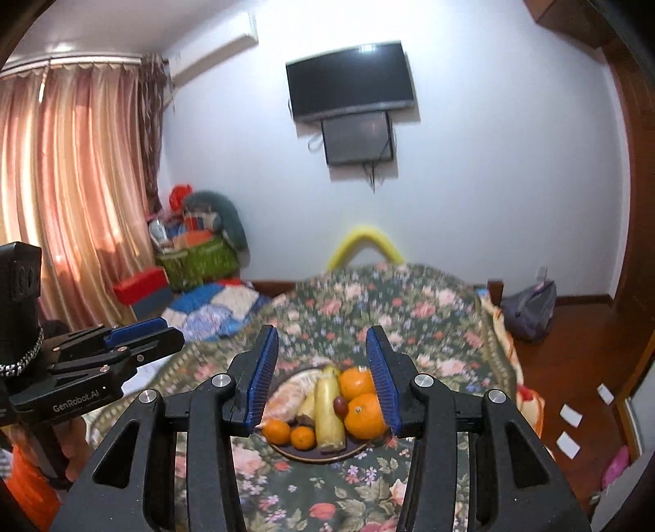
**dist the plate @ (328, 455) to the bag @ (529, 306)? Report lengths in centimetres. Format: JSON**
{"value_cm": 135.5}

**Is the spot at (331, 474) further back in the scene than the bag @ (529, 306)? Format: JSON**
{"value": false}

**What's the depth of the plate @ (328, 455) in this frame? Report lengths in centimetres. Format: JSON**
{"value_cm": 26.5}

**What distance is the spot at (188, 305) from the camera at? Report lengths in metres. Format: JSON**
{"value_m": 1.047}

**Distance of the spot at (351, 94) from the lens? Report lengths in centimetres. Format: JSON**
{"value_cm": 117.6}

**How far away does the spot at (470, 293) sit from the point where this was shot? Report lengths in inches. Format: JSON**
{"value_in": 25.5}

